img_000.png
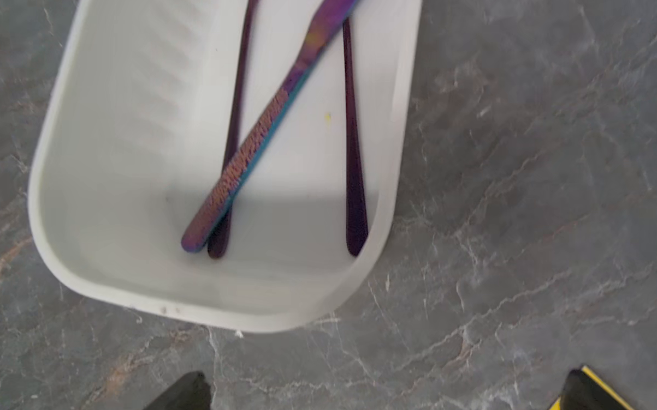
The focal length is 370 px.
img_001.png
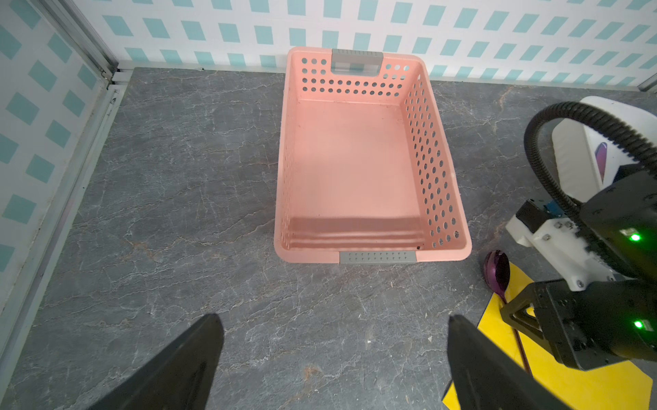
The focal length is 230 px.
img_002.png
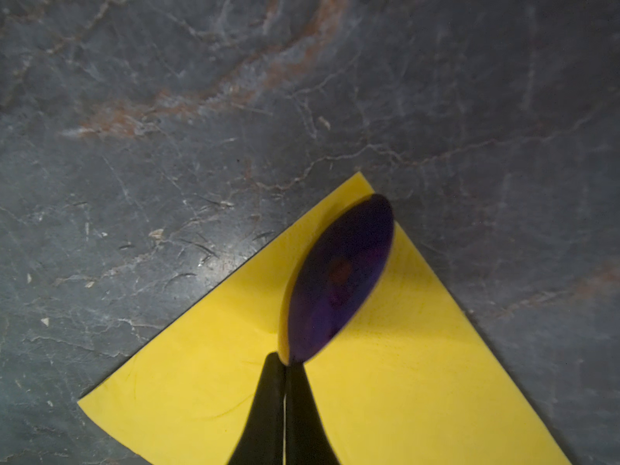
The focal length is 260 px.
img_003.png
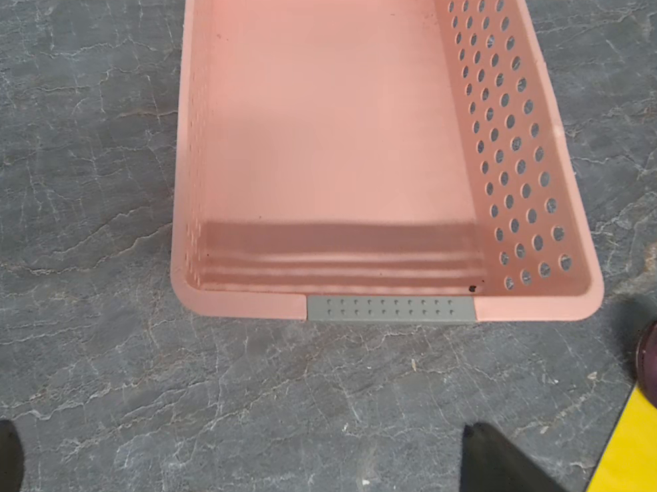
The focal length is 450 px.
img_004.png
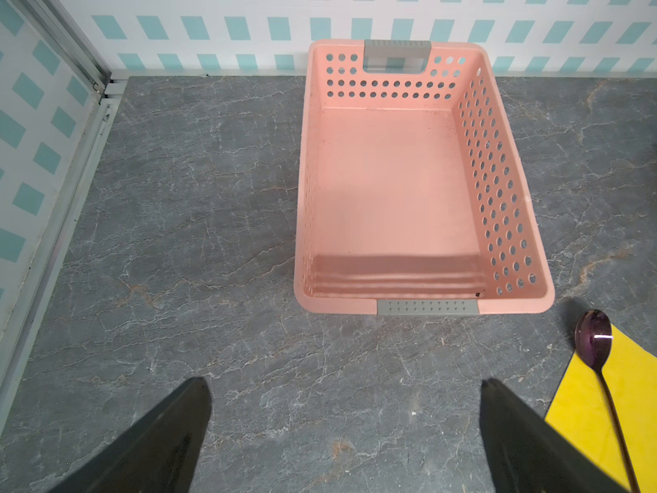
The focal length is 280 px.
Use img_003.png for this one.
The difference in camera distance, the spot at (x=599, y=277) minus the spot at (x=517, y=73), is -5 cm.
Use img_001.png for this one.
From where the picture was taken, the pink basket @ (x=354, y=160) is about 37 cm away.
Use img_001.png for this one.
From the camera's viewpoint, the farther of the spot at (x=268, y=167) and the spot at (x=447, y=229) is the spot at (x=268, y=167).
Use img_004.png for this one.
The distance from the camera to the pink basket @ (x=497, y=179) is 29 cm.
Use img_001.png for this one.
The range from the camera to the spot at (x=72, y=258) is 28 cm.
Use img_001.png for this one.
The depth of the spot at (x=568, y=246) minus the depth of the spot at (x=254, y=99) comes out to -17 cm.
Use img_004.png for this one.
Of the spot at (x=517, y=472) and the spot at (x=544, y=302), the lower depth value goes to the spot at (x=517, y=472).
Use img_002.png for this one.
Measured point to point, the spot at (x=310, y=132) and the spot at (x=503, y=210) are 6 cm apart.
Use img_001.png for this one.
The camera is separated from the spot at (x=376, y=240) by 32 cm.
